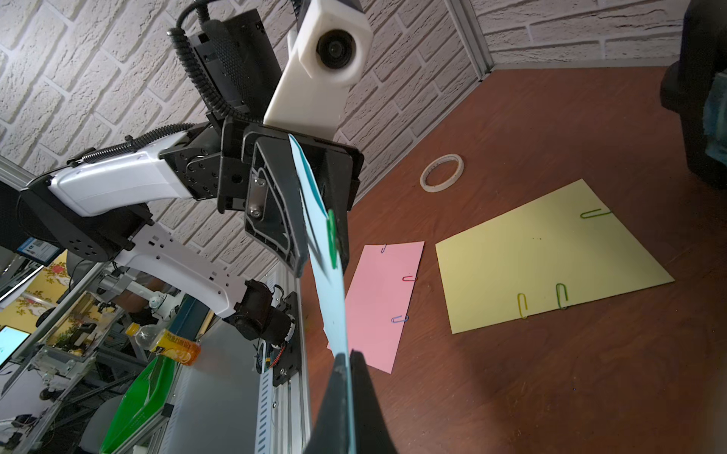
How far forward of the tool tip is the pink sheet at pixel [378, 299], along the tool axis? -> 29 centimetres.
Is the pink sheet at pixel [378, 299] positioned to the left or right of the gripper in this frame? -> Right.
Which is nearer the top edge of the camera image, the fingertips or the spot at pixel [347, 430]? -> The fingertips.
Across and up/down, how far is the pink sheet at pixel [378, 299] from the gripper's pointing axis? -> Right by 5 centimetres; down by 23 centimetres.
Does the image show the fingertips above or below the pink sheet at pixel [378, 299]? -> Below.
